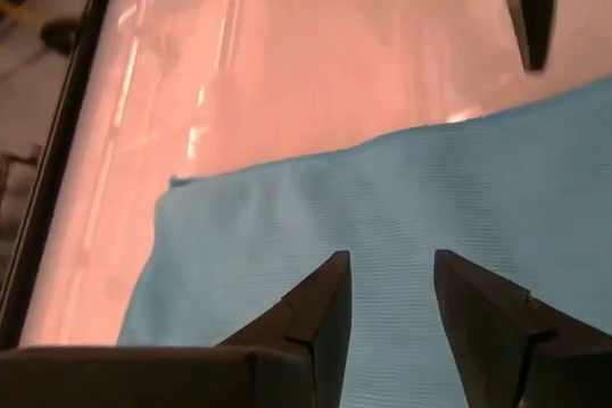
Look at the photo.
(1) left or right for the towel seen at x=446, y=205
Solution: right
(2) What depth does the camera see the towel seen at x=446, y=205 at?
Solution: 7.4 in
